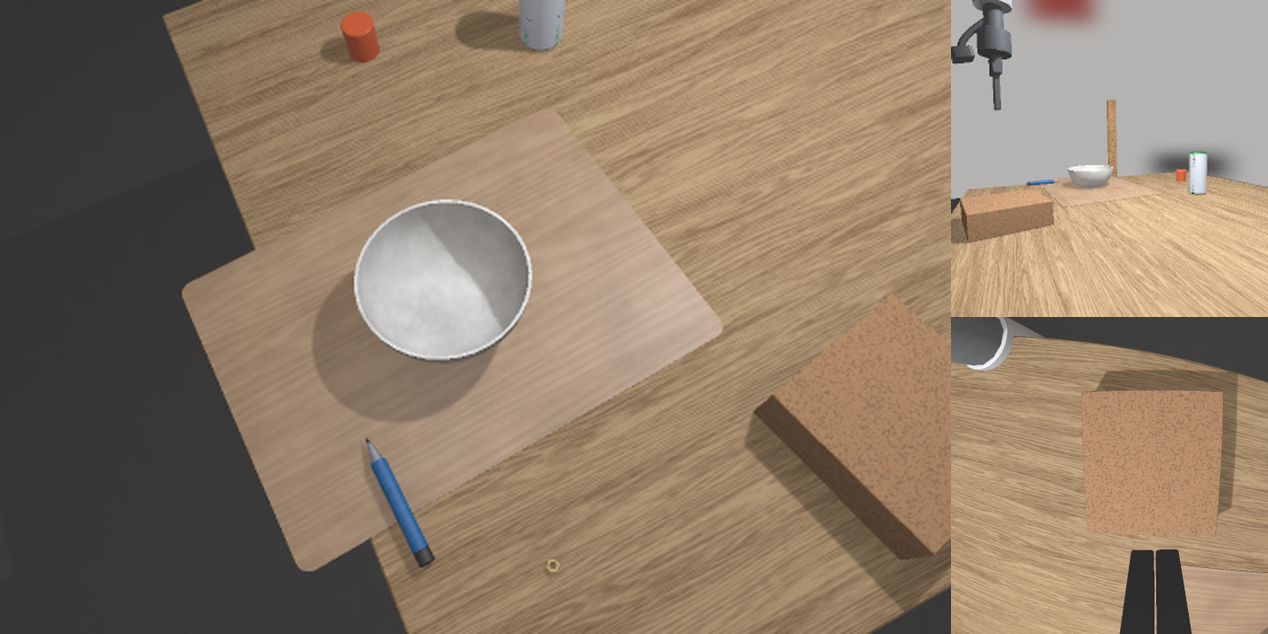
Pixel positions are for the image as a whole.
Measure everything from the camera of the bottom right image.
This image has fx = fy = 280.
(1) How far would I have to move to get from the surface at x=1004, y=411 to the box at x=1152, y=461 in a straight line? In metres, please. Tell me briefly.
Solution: 0.233 m
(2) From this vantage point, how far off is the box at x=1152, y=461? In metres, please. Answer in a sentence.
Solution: That's 0.301 m.
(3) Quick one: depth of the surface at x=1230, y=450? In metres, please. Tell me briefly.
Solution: Maybe 0.330 m.
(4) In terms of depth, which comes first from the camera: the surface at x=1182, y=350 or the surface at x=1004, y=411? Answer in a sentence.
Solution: The surface at x=1004, y=411 is in front.
